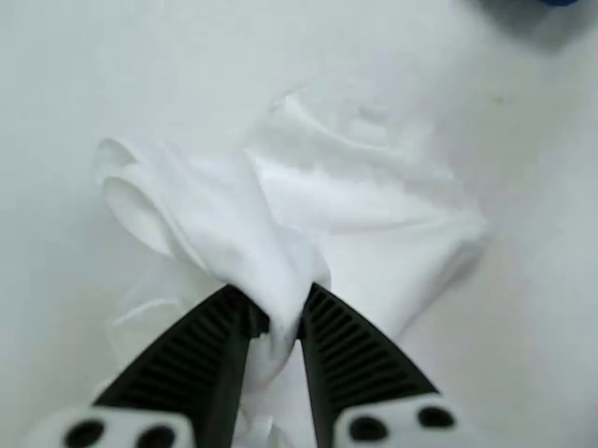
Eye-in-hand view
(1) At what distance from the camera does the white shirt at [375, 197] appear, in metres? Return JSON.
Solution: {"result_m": 0.20}
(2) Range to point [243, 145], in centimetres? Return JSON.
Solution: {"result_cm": 22}
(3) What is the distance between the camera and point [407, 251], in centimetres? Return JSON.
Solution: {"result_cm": 20}
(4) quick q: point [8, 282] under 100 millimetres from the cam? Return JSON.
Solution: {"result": false}
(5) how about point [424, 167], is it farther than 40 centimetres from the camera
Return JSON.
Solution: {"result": false}
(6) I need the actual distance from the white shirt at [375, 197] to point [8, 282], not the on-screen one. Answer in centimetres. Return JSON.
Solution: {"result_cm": 22}
